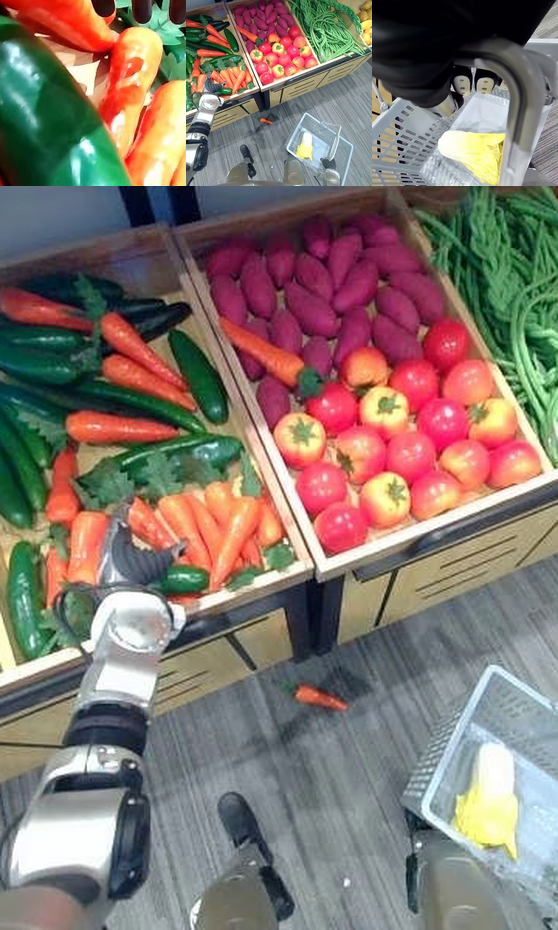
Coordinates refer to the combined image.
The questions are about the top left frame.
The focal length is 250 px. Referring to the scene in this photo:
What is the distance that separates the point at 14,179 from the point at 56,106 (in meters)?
0.03

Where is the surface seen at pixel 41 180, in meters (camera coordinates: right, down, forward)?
(-0.017, 0.031, 0.100)

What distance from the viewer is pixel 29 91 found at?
0.362 feet

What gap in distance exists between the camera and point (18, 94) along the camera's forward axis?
0.360ft

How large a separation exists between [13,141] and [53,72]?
1.24 inches

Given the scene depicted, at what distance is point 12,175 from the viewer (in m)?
0.11

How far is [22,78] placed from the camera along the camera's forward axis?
11.3cm

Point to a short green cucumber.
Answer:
[36,137]

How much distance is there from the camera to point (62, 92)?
4.47 inches

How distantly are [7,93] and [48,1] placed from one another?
0.06m

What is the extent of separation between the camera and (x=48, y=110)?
0.11m

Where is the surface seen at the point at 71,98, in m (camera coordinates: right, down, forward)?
(-0.008, 0.002, 0.114)

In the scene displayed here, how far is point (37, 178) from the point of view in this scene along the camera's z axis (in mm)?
100

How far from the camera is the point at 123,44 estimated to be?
0.20 m
